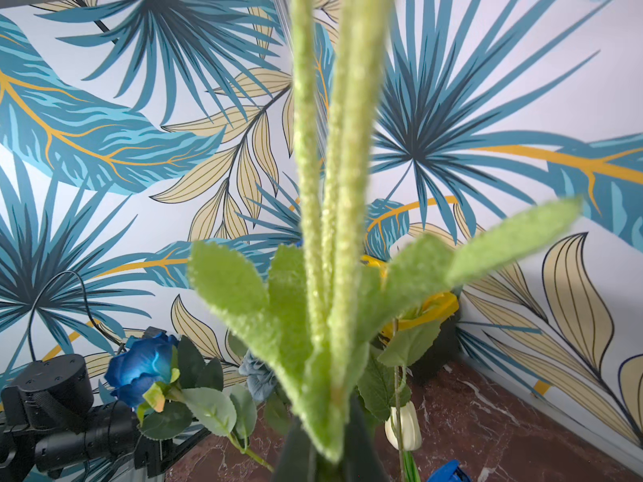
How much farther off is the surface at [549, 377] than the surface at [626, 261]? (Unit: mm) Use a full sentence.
The difference in camera distance, the surface at [549, 377] minus the surface at [626, 261], is 164 millimeters.
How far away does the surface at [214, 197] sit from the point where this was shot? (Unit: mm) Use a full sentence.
Looking through the camera, the surface at [214, 197] is about 702 millimeters away.
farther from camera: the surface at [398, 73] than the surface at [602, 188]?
yes
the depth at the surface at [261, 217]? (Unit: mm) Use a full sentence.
From where the picture was taken, the surface at [261, 217] is about 769 millimeters away.
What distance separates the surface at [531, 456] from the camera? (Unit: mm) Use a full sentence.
From where the picture was taken, the surface at [531, 456] is about 458 millimeters away.
